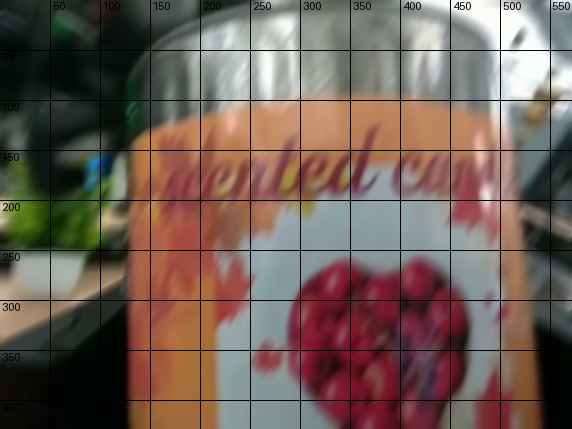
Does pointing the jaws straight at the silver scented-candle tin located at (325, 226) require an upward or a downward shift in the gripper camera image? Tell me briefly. It has to go up to point at the silver scented-candle tin located at (325, 226).
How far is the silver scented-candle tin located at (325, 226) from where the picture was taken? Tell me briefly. Around 6.0 centimetres.
